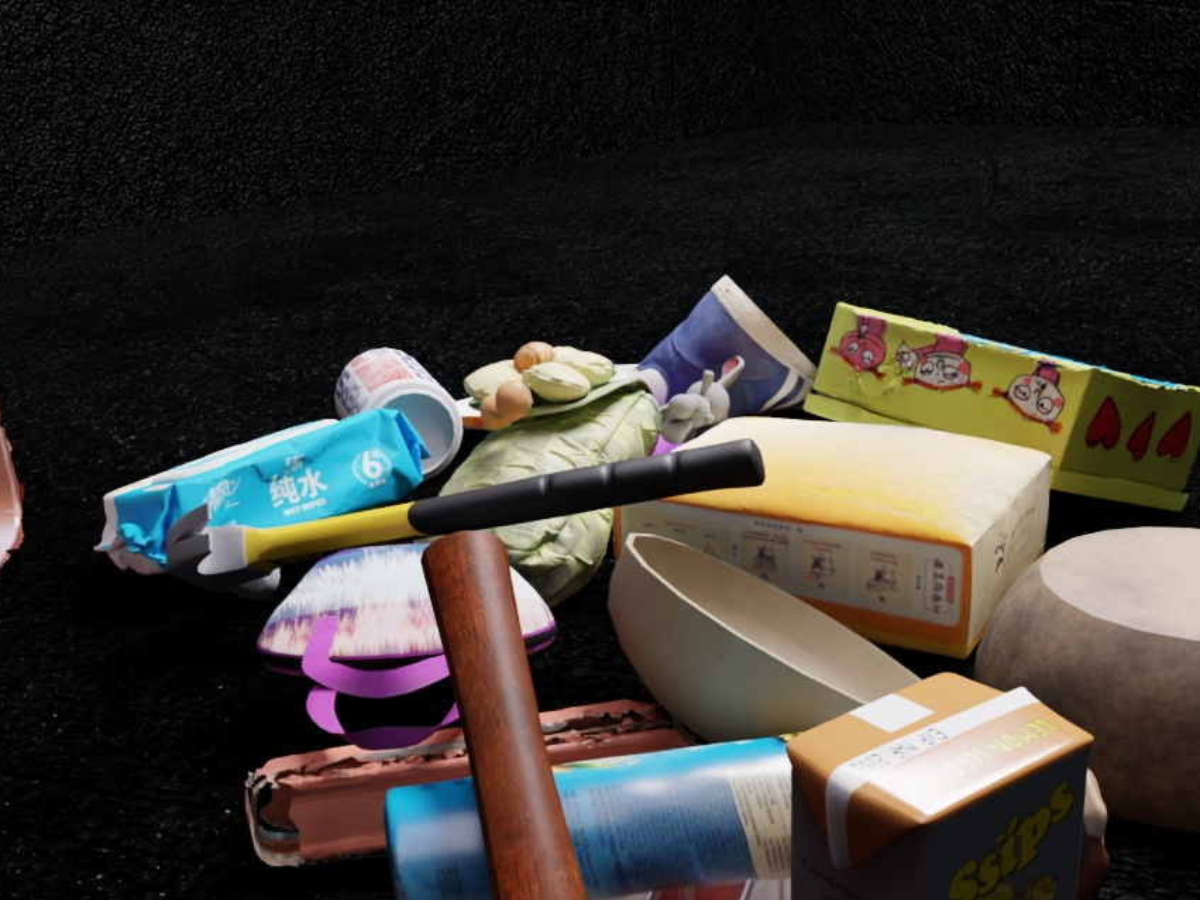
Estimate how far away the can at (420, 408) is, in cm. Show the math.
Endpoints: (344, 367), (459, 448)
Real span ≈ 10.8 cm
Apparent span = √((459 - 344)² + (448 - 367)²) = 141 px
Focal length ≈ 1290 px
Depth = focal length × real span / apparent span = 1290 × 10.8 / 141 = 98.8 cm
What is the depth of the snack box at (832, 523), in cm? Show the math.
Endpoints: (616, 509), (1011, 584)
Real span ≈ 22.2 cm
Apparent span = √((1011 - 616)² + (584 - 509)²) = 402 px
Depth = focal length × real span / apparent span = 1290 × 22.2 / 402 = 71.2 cm
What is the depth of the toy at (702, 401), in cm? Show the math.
Endpoints: (742, 358), (663, 441)
Real span ≈ 7.2 cm
Apparent span = √((742 - 663)² + (441 - 358)²) = 115 px
Depth = focal length × real span / apparent span = 1290 × 7.2 / 115 = 80.8 cm
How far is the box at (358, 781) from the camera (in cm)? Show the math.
Endpoints: (246, 818), (691, 741)
Real span ≈ 18.3 cm
Apparent span = √((691 - 246)² + (818 - 741)²) = 452 px
Depth = focal length × real span / apparent span = 1290 × 18.3 / 452 = 52.2 cm
